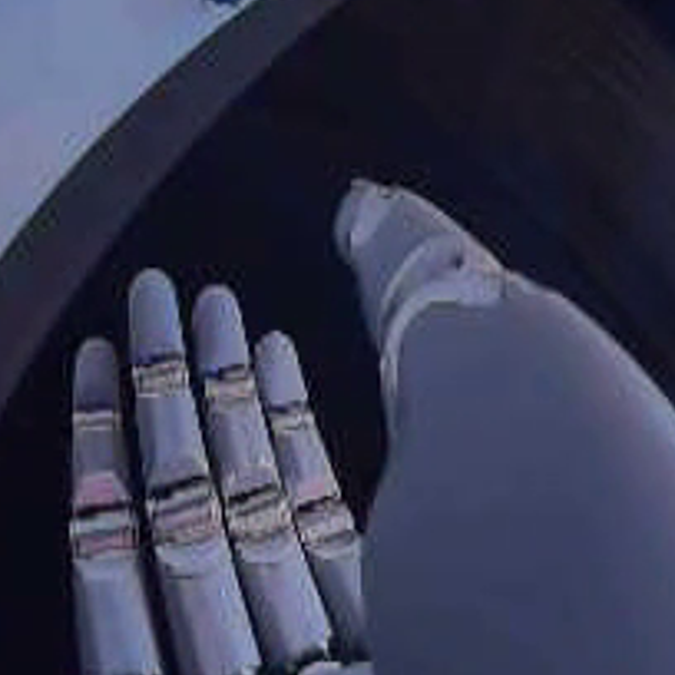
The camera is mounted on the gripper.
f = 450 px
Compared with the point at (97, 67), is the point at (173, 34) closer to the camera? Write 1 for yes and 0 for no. 0
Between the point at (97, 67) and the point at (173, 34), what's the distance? 6.4 centimeters
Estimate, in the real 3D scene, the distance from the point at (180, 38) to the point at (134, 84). 4.1 centimeters
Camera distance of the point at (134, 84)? 24.3 centimeters
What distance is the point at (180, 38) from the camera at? 26.0 centimeters
